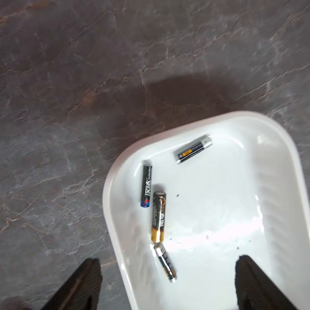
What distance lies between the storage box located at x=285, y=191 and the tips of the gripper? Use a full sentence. Distance from the claw tips to the storage box located at x=285, y=191 is estimated at 14.3 cm.
